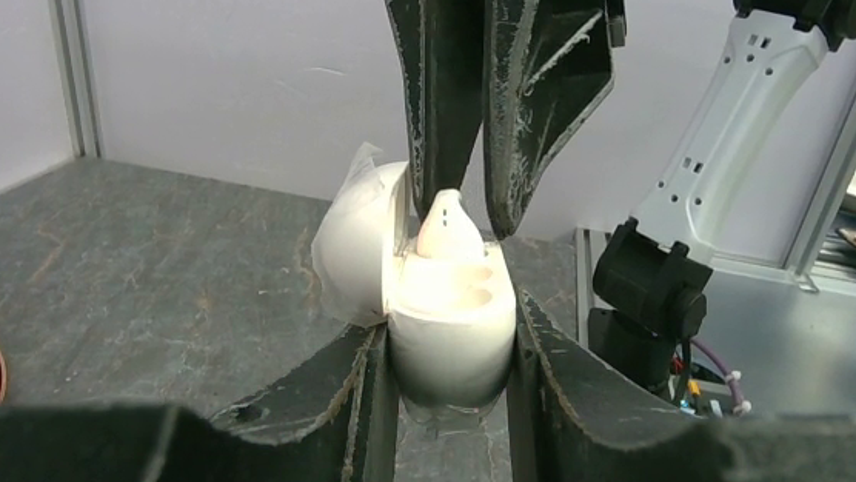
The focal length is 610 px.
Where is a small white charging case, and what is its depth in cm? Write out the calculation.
Pixel: (439, 284)
Edge pixels: (343, 187), (502, 389)
Size in pixels = √((502 - 343)² + (389 - 187)²) = 257 px
Actual size ≈ 5.2 cm
Depth = focal length · actual size / size in pixels = 610 · 5.2 / 257 = 12.3 cm
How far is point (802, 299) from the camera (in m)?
0.739
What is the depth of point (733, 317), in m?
0.682
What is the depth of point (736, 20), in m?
0.461
